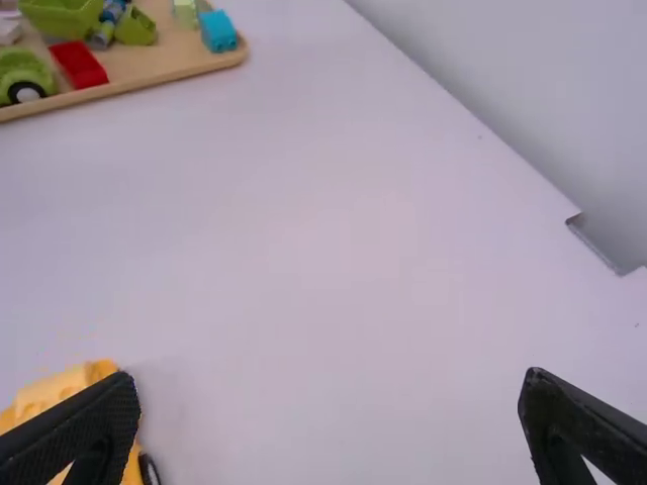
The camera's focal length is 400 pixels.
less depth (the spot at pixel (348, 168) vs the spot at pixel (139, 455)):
the spot at pixel (139, 455)
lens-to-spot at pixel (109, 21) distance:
44cm
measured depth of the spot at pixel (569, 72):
36cm
